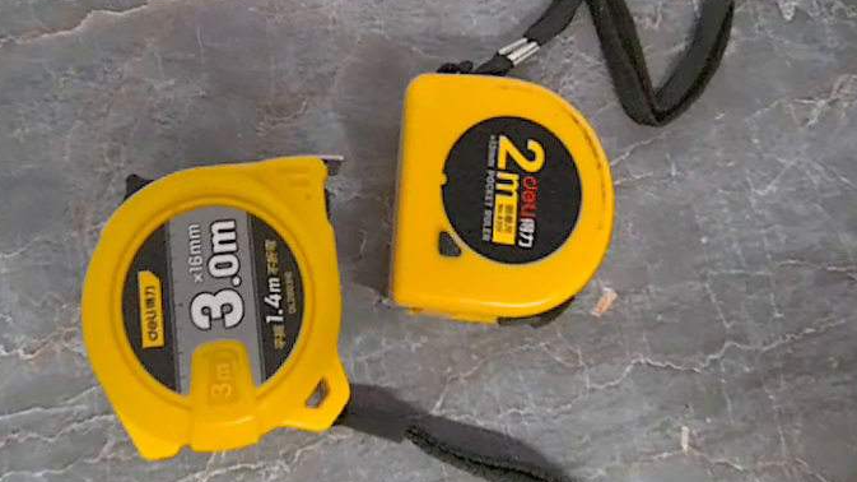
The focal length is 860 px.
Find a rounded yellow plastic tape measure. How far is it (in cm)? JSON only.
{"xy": [214, 267], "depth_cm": 19.1}
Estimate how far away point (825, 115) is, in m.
0.254
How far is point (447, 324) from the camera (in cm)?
22.7
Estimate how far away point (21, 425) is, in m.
0.208
